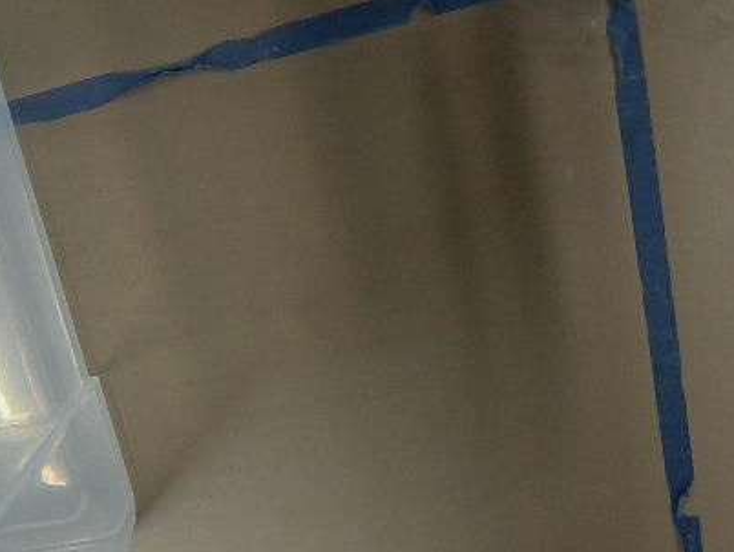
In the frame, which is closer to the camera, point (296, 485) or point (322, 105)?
point (322, 105)

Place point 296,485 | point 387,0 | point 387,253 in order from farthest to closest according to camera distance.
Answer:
point 296,485 → point 387,253 → point 387,0

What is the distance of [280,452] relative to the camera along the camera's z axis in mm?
342

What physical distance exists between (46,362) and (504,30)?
21.1 cm

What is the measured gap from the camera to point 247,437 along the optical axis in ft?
1.117

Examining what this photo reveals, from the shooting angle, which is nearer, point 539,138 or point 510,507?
point 539,138

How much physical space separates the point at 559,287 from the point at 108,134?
17.9 cm

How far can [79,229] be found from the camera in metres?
0.320

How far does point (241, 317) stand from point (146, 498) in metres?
0.091

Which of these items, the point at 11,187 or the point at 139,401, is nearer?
the point at 11,187

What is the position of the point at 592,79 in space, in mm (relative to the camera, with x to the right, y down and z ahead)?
(79, -69, 309)

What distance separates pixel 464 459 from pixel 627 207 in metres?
0.116

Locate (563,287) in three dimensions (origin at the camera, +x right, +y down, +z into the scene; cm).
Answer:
(7.4, 0.5, 32.6)

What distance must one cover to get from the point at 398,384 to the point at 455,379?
0.073 feet

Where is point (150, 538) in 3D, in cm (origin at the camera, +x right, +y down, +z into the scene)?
(-9.2, 11.2, 35.1)

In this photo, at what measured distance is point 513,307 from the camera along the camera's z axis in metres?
0.328

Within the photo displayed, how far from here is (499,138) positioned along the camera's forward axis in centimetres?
31.3

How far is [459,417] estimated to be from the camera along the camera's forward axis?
339mm

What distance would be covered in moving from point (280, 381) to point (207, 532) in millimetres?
76

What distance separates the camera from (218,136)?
31.3 centimetres

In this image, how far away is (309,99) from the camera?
1.016 feet

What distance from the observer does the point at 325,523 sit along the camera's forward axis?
34.9cm

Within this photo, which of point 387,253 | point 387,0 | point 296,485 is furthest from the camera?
point 296,485
